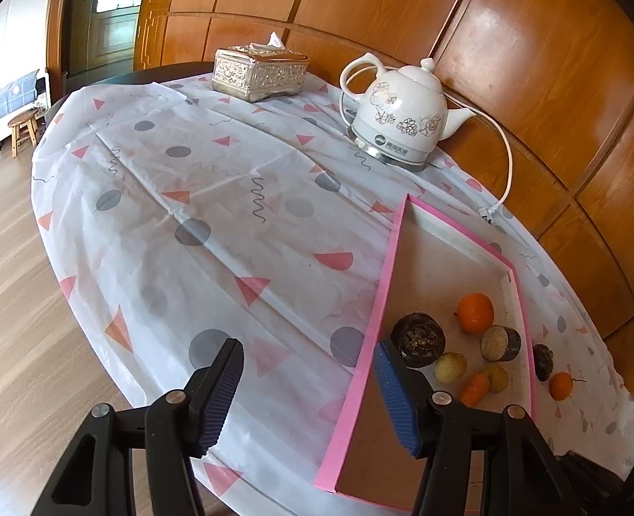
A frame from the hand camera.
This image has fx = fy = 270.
### What's the range from the camera to the spot at (330, 267)?
A) 1.010 m
B) 0.374 m
C) 0.228 m
D) 0.615 m
C)

### The spot at (162, 108) further away than the spot at (337, 462)?
A) Yes
B) No
A)

### Need the camera-distance difference: the spot at (143, 143) minus the spot at (129, 289).
A) 0.172 m
B) 0.106 m
B)

